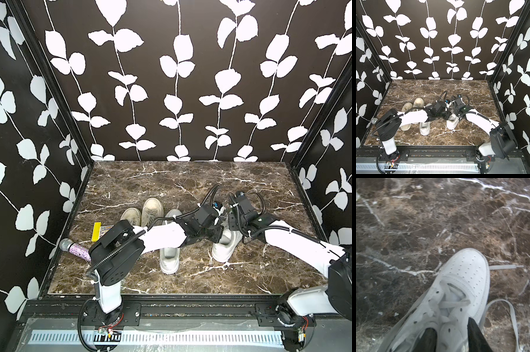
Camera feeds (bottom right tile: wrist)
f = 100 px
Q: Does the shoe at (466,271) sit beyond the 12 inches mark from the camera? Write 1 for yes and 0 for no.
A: 0
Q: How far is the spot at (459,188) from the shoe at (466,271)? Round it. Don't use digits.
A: nine inches
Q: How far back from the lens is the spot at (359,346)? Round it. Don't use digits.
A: seven inches
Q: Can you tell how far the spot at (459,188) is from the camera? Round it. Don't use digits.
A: ten inches
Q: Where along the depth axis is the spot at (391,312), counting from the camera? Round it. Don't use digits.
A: seven inches
